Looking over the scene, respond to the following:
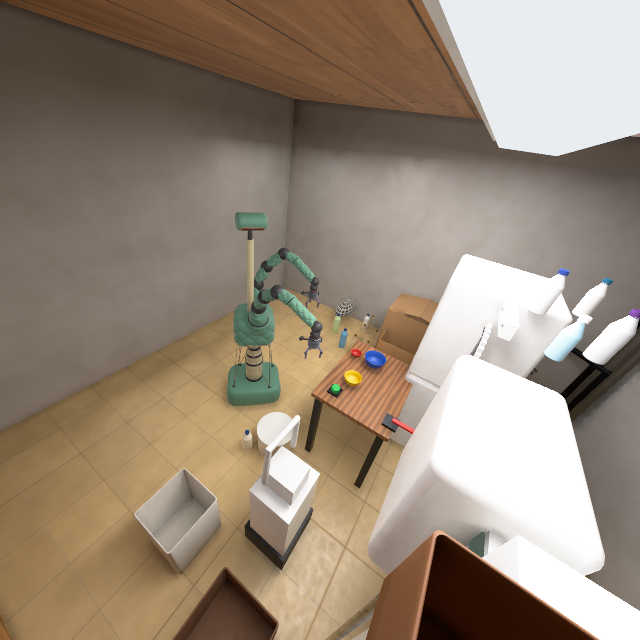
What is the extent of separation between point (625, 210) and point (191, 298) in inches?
170.79

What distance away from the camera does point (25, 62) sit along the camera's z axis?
5.019ft

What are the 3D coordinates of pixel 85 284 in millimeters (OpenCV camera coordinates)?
(-1977, -299, 2220)

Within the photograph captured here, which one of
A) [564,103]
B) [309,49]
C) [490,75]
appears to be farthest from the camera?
[309,49]

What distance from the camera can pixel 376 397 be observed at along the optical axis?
1.964m

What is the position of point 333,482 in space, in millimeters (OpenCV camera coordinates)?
(111, 1340, 2171)

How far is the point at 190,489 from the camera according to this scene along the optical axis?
1.880 metres

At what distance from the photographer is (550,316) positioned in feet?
4.781

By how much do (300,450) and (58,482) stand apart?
1778 millimetres

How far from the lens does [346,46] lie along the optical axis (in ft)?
3.890

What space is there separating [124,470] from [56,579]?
610mm

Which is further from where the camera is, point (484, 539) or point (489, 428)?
point (489, 428)

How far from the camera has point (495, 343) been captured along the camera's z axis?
1668 mm

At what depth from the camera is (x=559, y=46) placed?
0.294 m

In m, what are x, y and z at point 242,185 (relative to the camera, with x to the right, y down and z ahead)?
(-0.932, -1.617, 3.165)

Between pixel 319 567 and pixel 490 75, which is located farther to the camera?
pixel 319 567

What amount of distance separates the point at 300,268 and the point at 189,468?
6.035 ft

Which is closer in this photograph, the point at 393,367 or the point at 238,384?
the point at 393,367

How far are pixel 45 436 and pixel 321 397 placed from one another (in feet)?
7.550

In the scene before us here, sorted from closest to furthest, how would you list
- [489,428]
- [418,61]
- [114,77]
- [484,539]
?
[484,539] → [489,428] → [418,61] → [114,77]

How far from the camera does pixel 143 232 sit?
8.007ft

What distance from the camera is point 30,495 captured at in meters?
1.826

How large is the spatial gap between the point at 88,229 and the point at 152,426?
1719 millimetres
